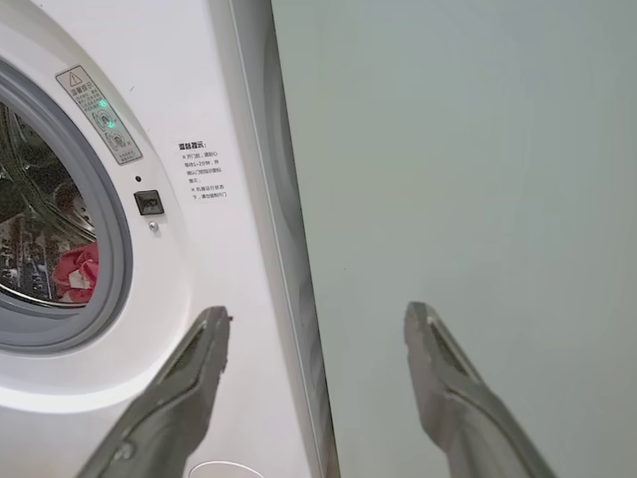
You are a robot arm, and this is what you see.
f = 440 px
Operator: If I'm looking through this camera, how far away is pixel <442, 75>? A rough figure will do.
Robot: 31 cm
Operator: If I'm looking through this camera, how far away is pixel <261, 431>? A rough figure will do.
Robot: 49 cm
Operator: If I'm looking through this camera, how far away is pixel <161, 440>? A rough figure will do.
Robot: 7 cm
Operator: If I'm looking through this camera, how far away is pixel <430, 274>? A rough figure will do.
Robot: 38 cm
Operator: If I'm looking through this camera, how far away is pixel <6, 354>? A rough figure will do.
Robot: 50 cm
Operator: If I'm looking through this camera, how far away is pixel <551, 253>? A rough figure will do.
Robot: 36 cm
